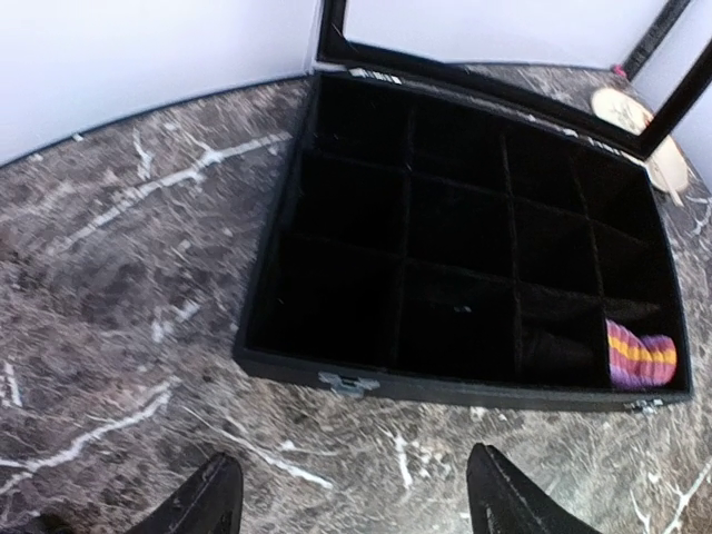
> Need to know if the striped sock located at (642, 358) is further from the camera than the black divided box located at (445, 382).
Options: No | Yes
Yes
